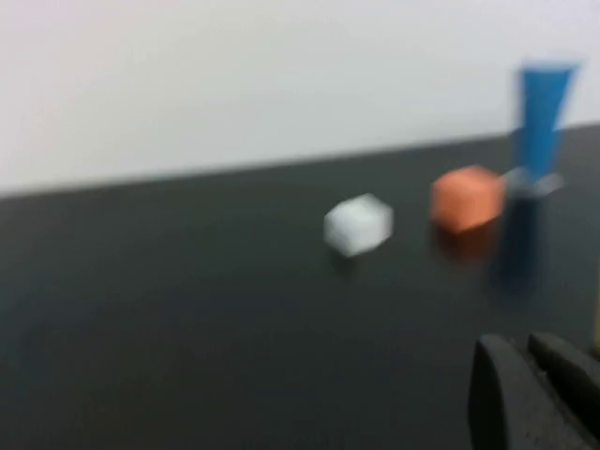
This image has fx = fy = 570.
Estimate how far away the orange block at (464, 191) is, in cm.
52.2
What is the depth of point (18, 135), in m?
0.550
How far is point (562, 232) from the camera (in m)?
0.501
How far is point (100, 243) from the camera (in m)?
0.486
